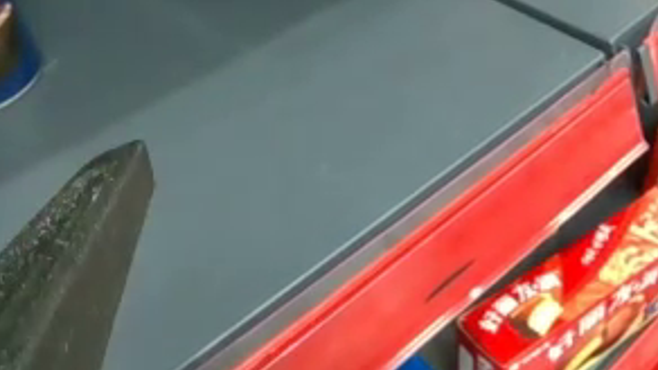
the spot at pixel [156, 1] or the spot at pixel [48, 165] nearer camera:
the spot at pixel [48, 165]
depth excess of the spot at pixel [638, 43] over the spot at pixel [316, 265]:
78 mm
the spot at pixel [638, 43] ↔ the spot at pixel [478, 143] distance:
103 mm
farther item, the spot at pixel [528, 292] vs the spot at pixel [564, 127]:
the spot at pixel [528, 292]
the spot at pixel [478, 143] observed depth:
280 mm
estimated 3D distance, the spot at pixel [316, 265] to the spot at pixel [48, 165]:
119 mm
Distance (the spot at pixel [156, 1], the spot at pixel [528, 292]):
380 mm
